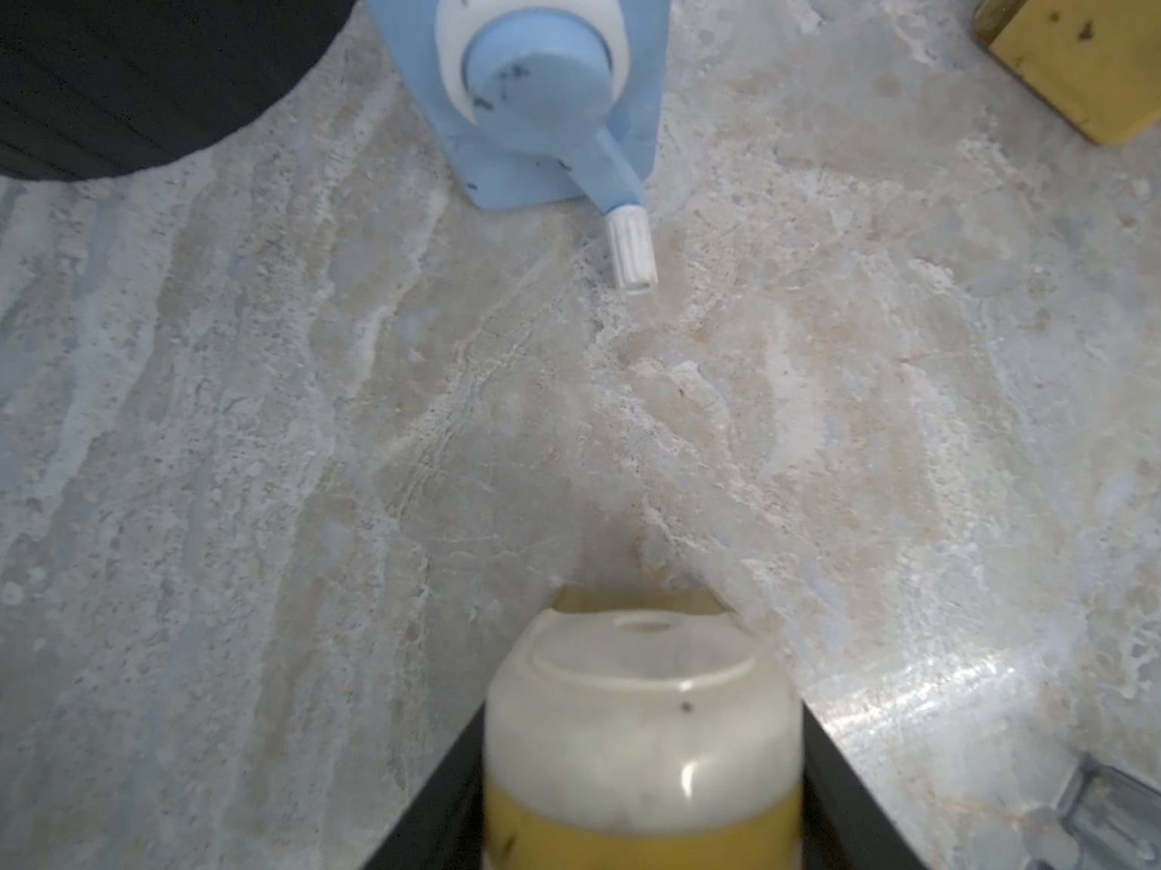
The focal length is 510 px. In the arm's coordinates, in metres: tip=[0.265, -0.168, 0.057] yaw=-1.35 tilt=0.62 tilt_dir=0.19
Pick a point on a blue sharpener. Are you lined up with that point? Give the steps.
Blue sharpener: at (547, 82)
Where the gripper would land, going straight down: (642, 711)
Offset right in the image ≈ -0.017 m
Offset up in the image ≈ 0.104 m
Image right, in the arm's axes = (cos(yaw), sin(yaw)) = (cos(-1.35), sin(-1.35)) = (0.219, -0.976)
Image up, in the arm's axes = (-sin(yaw), cos(yaw)) = (0.976, 0.219)
Move = offset right × image right + offset up × image up = -0.017 × (0.219, -0.976) + 0.104 × (0.976, 0.219) = (0.098, 0.039) m
Target = tip + move = (0.265, -0.168) + (0.098, 0.039) = (0.363, -0.129) m
Length of the move = √(0.098² + 0.039²) = 0.105 m
Lined up (within 0.02 m)? 0.105 ≥ 0.02, so no
